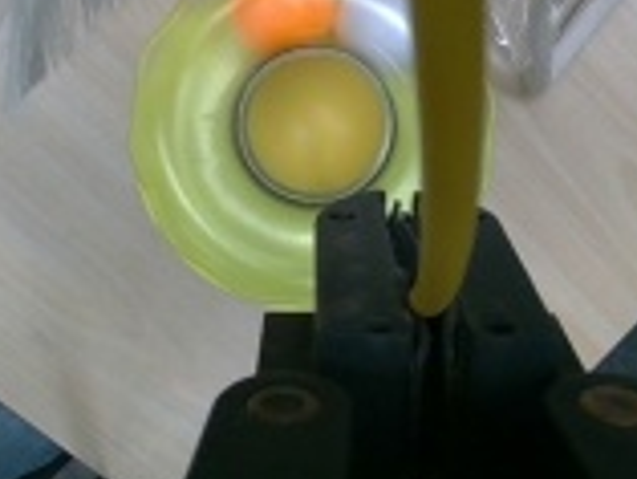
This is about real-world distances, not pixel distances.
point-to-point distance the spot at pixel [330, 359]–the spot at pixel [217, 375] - 306 millimetres.
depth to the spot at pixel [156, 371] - 379 millimetres.
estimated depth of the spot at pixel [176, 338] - 376 millimetres.
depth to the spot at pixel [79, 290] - 367 millimetres.
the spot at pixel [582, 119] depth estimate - 374 millimetres.
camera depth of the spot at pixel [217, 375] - 382 millimetres.
